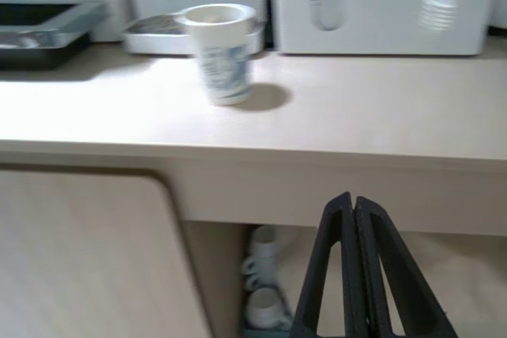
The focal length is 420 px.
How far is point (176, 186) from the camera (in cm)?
45.1
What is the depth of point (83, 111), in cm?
46.1
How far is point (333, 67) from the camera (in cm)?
55.1
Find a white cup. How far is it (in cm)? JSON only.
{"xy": [266, 315], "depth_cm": 76.9}
